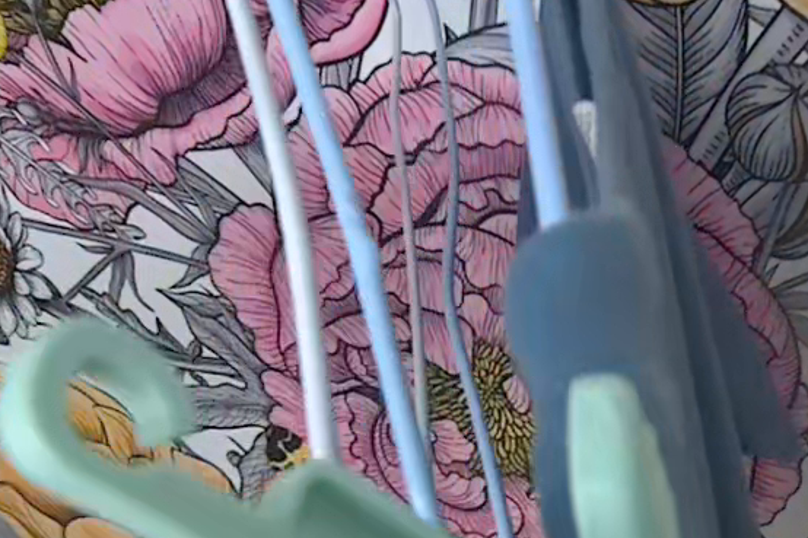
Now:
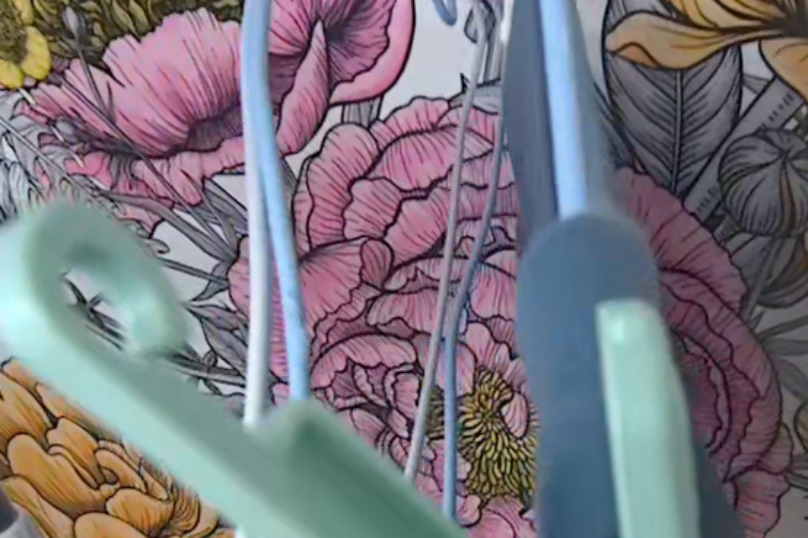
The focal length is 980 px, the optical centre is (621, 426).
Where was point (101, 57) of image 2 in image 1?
[60, 31]
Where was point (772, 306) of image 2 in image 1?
[786, 258]
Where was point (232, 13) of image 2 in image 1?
out of view
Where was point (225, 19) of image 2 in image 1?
out of view
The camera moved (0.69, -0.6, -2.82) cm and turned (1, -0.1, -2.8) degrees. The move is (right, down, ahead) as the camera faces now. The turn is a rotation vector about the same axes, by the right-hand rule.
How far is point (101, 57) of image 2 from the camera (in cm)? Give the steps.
In image 1: (60, 31)
Lens distortion: small, but non-square pixels can throw off triangulation
Depth ≈ 53.0 cm
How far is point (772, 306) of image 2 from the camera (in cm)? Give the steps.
In image 1: (786, 258)
Lens distortion: small, but non-square pixels can throw off triangulation
Depth ≈ 49.5 cm
